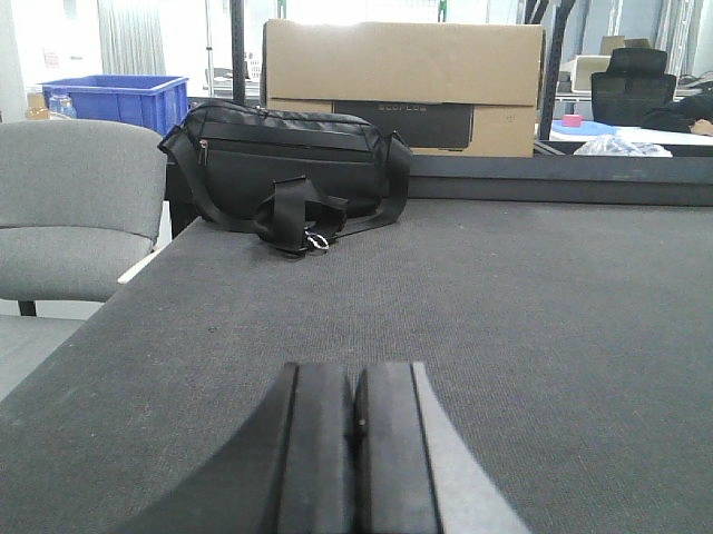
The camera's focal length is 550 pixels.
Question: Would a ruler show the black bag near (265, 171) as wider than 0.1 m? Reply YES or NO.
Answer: YES

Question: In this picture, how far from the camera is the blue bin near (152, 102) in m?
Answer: It's roughly 1.421 m from the lens.

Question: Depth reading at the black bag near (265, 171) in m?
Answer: Roughly 0.775 m.

